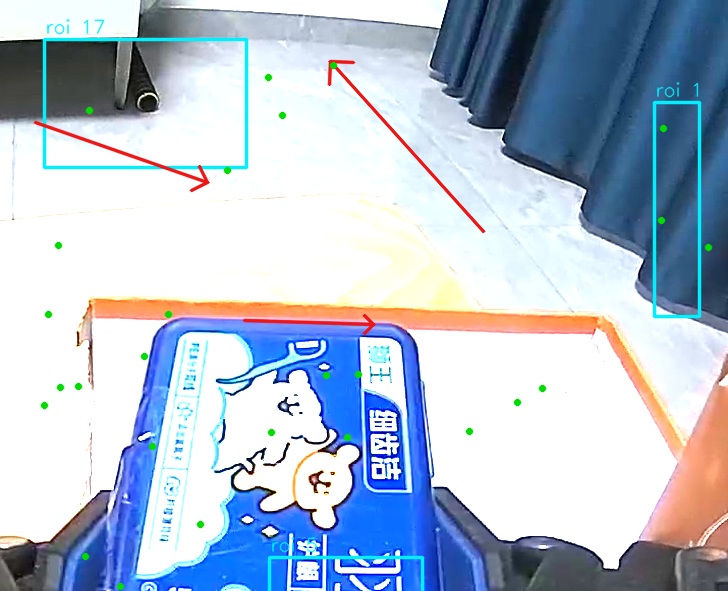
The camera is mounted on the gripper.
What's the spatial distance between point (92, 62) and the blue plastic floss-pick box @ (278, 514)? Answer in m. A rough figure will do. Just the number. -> 1.5
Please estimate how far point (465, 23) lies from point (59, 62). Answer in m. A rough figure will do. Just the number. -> 0.9
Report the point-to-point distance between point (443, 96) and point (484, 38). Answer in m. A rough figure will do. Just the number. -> 0.2
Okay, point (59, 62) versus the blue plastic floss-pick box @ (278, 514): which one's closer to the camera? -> blue plastic floss-pick box @ (278, 514)
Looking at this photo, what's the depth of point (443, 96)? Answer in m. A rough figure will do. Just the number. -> 1.7
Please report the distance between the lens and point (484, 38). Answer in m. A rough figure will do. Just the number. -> 1.5
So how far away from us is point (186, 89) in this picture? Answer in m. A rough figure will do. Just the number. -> 1.4
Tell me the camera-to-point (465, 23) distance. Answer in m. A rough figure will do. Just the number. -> 1.6
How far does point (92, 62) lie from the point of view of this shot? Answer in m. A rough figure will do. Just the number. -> 1.4
